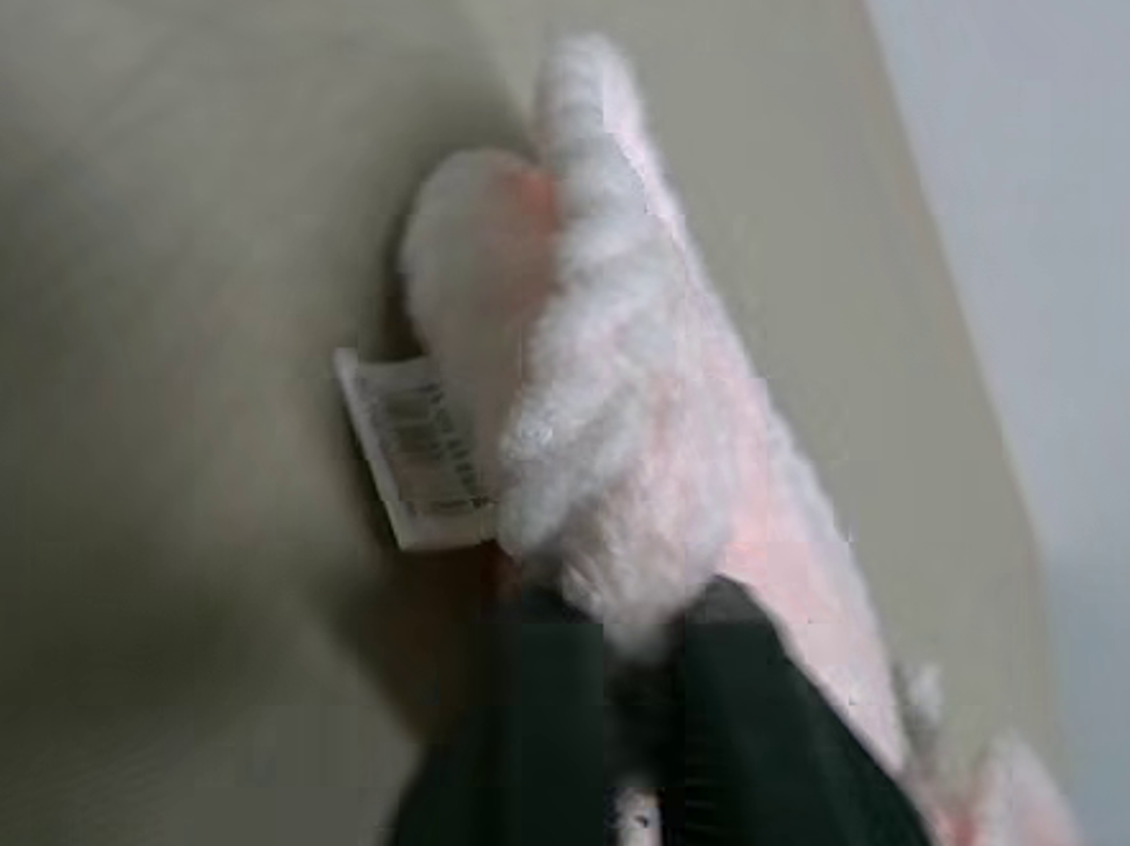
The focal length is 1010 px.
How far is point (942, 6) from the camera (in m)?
0.609
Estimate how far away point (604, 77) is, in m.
0.144
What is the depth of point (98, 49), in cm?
9.6
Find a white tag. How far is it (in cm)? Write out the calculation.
Position in the image: (423, 448)
Endpoints: (366, 464), (454, 428)
Size in pixels = √((454 - 366)² + (464 - 428)²) = 95 px
Physical size ≈ 1.1 cm
Distance from the camera = focal length × physical size / size in pixels = 1010 × 1.1 / 95 = 11.7 cm
